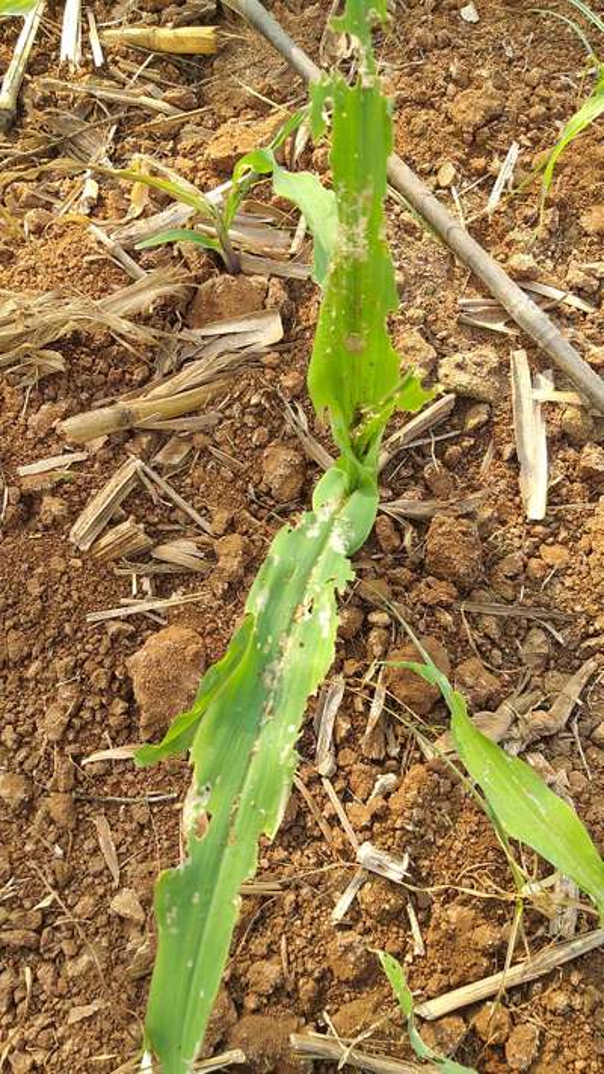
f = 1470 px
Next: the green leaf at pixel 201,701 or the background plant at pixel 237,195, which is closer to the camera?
the green leaf
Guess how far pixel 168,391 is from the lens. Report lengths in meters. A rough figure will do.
0.80 meters
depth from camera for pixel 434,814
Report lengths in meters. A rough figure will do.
0.71 meters
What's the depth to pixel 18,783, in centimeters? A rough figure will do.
73 centimeters
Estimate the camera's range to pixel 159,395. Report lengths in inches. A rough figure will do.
32 inches
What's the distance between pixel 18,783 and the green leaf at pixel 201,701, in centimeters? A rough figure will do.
13 centimeters
